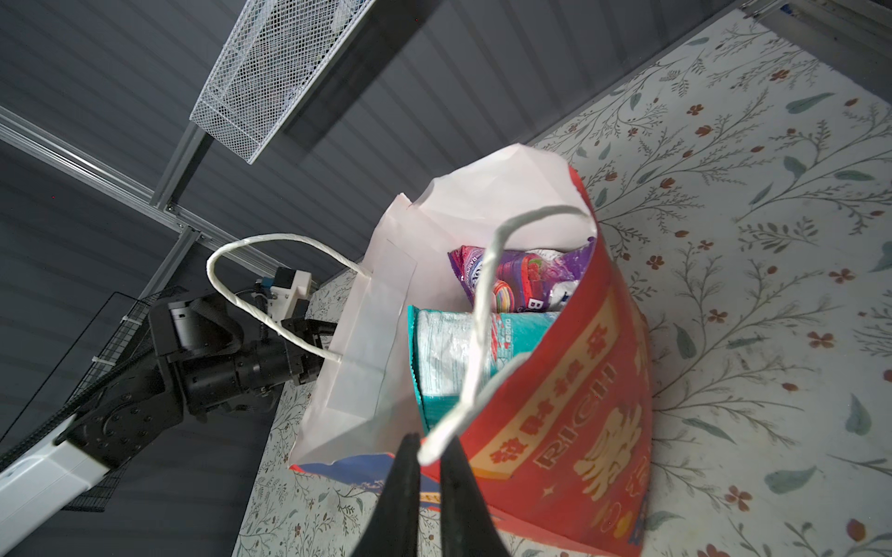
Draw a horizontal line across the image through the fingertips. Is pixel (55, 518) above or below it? below
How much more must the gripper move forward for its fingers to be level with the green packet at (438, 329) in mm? 114 millimetres
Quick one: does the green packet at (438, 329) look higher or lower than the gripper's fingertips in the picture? higher
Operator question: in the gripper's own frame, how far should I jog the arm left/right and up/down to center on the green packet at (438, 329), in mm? right 2 millimetres, down 41 millimetres
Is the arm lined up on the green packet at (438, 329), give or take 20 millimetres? no
